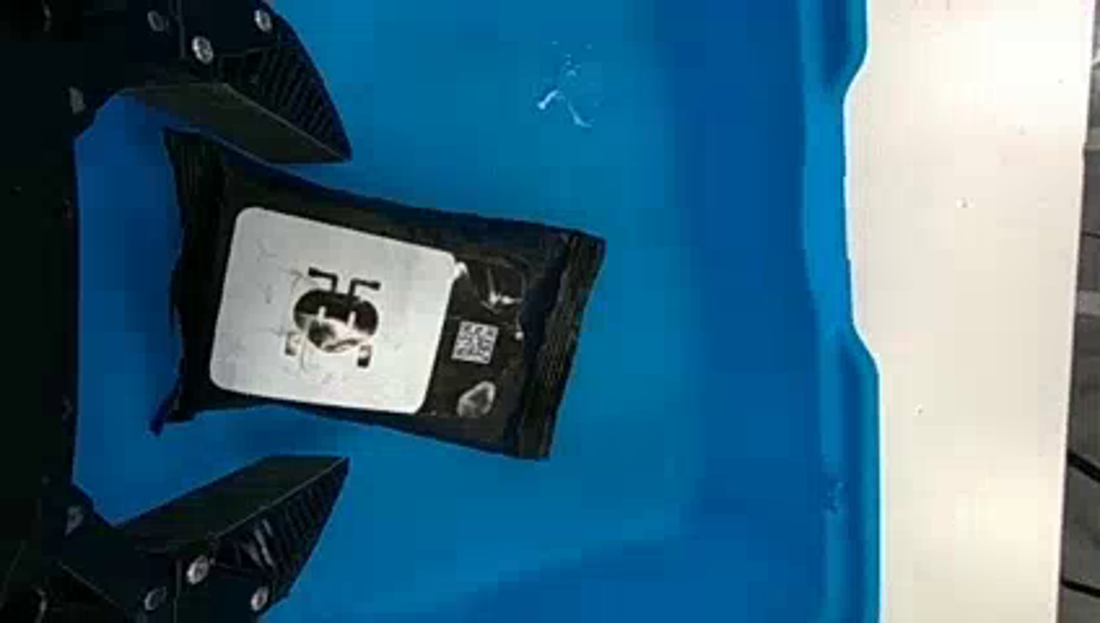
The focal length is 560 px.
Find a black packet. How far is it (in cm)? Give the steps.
Location: (377, 312)
Edge pixels: (174, 280), (582, 312)
Size in the image = sqrt((582 - 174)**2 + (312 - 280)**2) = 409 px
True size ~ 13.1 cm
Distance = focal length * true size / size in the image = 560 * 13.1 / 409 = 17.9 cm
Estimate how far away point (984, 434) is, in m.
0.29
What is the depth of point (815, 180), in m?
0.16
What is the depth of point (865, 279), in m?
0.26
